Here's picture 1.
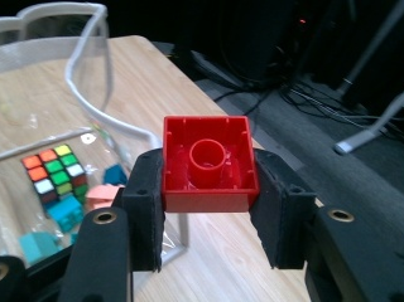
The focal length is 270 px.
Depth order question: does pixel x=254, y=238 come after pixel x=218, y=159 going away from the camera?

Yes.

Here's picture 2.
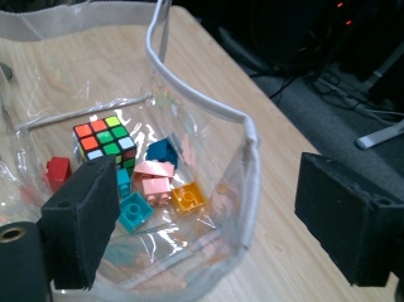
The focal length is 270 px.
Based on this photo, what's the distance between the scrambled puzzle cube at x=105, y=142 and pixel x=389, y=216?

roughly 0.28 m

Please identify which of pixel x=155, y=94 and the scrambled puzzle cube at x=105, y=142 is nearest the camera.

The scrambled puzzle cube at x=105, y=142 is nearer.

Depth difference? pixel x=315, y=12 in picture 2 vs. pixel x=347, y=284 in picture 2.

Looks like 1.13 m.

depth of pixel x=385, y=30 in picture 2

Its depth is about 1.84 m.

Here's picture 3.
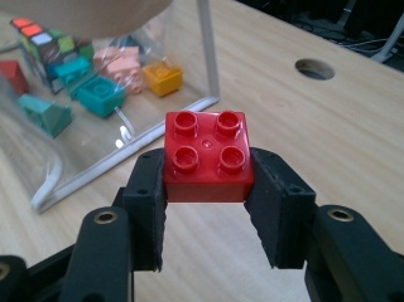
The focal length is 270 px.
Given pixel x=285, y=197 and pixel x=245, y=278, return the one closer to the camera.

Should be pixel x=285, y=197.

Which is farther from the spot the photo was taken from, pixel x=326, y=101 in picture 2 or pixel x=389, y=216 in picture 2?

Pixel x=326, y=101 in picture 2 is further.

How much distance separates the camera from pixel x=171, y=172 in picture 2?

Depth: 0.33 m.

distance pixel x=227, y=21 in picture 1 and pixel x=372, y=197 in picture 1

Just about 1.24 m.

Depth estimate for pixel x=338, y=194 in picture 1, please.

That's 1.41 m.

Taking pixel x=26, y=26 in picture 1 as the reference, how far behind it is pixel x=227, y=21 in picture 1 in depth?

That's about 1.37 m.

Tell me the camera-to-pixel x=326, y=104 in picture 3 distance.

The camera is 0.31 m from pixel x=326, y=104 in picture 3.

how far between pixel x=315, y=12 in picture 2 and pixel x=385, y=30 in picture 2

Somewhere around 0.69 m.

